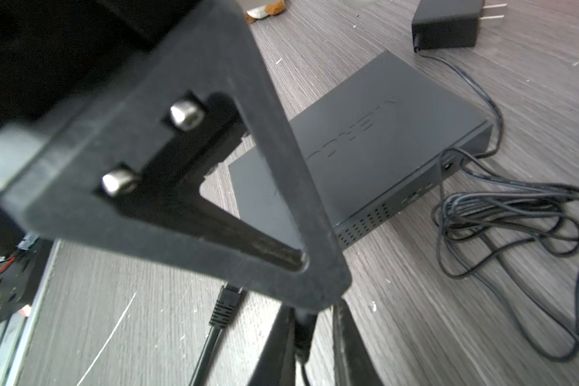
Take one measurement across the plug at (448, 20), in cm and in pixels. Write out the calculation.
True size ≈ 8.0 cm
Edge pixels: (411, 27), (504, 12)
Apparent size = sqrt((504 - 411)^2 + (27 - 12)^2) = 94 px
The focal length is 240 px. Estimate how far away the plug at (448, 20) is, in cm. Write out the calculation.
Depth = focal length * true size / apparent size = 240 * 8.0 / 94 = 20.4 cm
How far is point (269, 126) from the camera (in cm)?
6.1
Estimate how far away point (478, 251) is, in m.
0.129
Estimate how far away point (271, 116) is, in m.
0.060
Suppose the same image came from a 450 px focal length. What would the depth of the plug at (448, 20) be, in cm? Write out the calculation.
Depth = focal length * true size / apparent size = 450 * 8.0 / 94 = 38.3 cm
